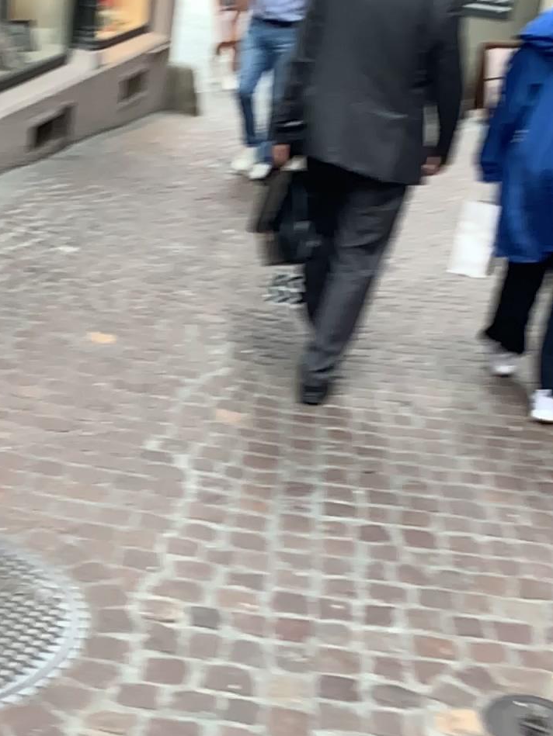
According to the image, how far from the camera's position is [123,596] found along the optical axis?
268 centimetres

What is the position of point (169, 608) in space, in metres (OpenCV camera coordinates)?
(-0.23, 0.51, 2.66)

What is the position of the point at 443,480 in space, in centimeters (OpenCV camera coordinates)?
(48, 32, 355)

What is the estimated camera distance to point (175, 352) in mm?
4303

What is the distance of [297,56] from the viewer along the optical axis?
3.88 meters

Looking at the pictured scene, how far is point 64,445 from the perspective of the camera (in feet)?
11.1

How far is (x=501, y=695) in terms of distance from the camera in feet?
8.21

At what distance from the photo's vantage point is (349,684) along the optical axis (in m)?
2.47

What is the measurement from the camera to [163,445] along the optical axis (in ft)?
11.5

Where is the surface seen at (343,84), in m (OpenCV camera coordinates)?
(0.21, -0.88, 3.78)

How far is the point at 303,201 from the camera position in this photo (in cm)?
392

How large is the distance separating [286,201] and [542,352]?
1.03 metres

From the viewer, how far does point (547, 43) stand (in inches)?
151
